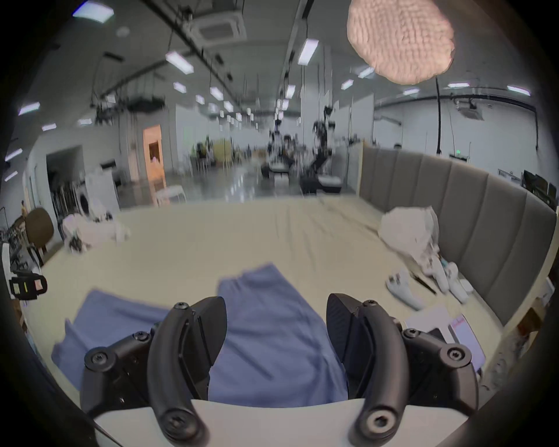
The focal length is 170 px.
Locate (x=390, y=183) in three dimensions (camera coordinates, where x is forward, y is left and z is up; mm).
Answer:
(703, -564, 208)

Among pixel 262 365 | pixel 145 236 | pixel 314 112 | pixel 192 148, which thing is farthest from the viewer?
pixel 192 148

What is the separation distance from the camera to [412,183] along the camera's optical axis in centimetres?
55.8

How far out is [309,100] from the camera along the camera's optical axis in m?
4.633

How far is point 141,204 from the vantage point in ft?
9.335

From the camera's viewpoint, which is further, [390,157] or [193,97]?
[193,97]

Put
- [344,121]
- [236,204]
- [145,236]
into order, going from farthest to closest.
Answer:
[344,121]
[236,204]
[145,236]

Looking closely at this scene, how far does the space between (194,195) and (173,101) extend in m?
5.610

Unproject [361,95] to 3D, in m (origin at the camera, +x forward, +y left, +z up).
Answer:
(5.324, -3.646, 5.745)

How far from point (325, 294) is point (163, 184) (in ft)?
19.182

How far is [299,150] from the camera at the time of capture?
12.552 ft

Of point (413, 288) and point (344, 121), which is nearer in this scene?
point (413, 288)

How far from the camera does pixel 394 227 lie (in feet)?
1.702

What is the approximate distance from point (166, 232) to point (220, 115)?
725.0 centimetres

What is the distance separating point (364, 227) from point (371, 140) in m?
2.213

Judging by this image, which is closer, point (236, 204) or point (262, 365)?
point (262, 365)

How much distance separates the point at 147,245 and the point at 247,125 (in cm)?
716.4

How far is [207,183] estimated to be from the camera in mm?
3952

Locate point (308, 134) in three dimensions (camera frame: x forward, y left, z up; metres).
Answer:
(5.156, -0.994, 3.121)

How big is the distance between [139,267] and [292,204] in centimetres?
77.3

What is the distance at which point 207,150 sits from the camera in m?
5.937

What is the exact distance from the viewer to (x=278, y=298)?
1.146 feet

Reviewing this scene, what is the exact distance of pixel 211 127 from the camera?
582.8 cm
